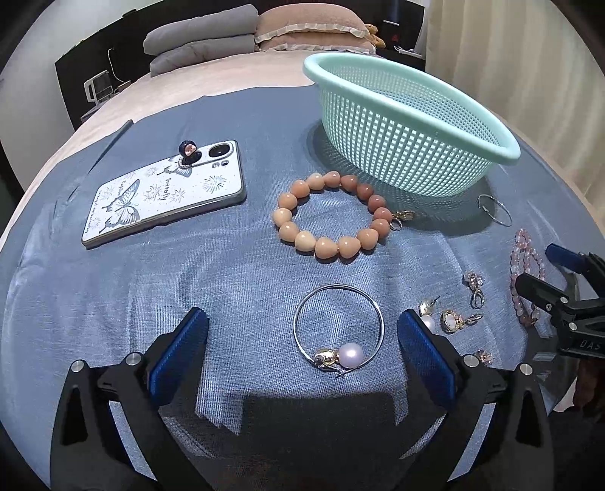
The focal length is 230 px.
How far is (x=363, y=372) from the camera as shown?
0.10 metres

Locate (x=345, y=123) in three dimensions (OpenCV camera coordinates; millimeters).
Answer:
(29, -83, 141)

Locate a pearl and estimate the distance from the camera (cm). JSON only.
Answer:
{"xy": [351, 355], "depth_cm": 9.6}

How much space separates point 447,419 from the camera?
0.04m

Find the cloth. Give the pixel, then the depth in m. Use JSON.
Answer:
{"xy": [113, 321], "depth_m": 0.101}

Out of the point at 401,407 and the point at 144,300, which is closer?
the point at 401,407

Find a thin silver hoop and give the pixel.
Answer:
(495, 210)

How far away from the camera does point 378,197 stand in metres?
0.14

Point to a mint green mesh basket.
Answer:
(416, 102)

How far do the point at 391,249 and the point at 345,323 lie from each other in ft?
0.18

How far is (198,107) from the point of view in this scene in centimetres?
28.1

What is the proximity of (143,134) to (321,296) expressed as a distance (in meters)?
0.33

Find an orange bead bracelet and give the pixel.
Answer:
[333,215]

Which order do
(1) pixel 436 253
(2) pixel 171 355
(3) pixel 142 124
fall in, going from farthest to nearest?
(3) pixel 142 124, (1) pixel 436 253, (2) pixel 171 355

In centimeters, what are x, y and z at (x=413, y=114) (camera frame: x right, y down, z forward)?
(5.8, -6.8, 9.7)

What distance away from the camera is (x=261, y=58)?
662 mm

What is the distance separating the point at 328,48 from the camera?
956 mm

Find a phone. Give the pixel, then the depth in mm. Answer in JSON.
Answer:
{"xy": [162, 193], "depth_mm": 160}

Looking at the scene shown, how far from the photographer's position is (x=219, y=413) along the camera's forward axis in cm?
8.1

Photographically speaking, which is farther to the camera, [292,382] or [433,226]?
[433,226]

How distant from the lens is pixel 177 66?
2.655ft

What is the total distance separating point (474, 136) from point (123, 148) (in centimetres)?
38.1

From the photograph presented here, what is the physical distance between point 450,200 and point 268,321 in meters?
0.18
